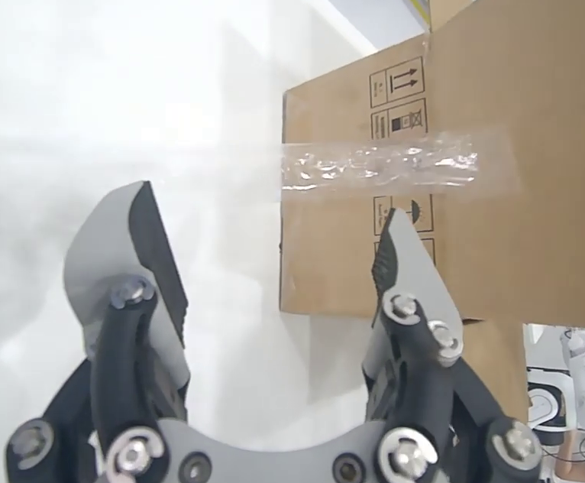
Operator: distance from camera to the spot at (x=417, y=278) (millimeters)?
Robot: 102 millimeters.
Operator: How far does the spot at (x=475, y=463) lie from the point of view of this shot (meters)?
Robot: 0.074 meters.
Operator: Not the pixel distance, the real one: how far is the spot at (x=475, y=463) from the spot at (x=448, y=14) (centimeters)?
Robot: 36.5 centimeters.
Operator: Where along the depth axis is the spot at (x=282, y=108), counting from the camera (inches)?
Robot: 15.2 inches.
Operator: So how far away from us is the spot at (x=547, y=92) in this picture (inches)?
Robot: 7.5 inches.
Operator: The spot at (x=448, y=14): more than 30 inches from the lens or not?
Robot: No.
